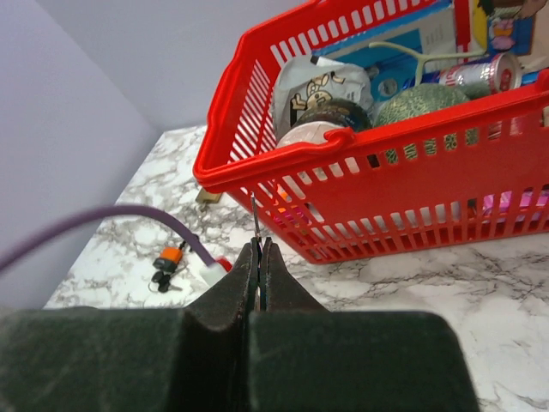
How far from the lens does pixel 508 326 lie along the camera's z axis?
346mm

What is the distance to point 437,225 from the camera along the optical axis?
0.374 m

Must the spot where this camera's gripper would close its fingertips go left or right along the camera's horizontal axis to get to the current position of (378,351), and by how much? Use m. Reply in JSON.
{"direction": "right", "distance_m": 0.016}

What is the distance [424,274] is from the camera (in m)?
0.417

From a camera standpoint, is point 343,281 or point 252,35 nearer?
point 343,281

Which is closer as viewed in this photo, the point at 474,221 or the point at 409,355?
the point at 409,355

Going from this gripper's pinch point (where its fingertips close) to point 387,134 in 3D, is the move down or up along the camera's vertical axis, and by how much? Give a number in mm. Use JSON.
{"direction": "up", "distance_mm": 75}

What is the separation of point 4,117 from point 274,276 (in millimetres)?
861

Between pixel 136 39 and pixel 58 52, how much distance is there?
20.2 centimetres

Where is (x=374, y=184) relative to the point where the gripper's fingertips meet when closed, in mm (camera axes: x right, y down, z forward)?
(99, -42, 171)

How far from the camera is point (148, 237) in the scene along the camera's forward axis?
718 mm

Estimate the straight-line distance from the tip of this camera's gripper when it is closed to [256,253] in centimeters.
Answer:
2.0

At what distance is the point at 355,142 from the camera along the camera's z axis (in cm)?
26.3

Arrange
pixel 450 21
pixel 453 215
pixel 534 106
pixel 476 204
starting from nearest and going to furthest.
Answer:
pixel 534 106, pixel 476 204, pixel 453 215, pixel 450 21

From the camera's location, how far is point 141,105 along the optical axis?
0.955 meters

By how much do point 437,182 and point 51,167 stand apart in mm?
828

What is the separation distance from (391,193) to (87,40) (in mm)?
855

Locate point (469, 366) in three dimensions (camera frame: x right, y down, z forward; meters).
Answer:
(0.197, 0.161, 0.340)

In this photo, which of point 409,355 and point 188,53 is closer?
point 409,355

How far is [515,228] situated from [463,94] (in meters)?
0.163

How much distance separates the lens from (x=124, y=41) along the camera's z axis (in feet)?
2.573

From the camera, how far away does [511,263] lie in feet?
1.249

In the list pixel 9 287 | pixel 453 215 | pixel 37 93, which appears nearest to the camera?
pixel 453 215

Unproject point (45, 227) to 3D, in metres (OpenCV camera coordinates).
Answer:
(-0.535, 0.046, 0.768)

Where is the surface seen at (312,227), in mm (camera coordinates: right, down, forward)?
(42, 23, 392)

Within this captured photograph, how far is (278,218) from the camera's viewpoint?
39.8cm

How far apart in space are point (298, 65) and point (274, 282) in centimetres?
42.4
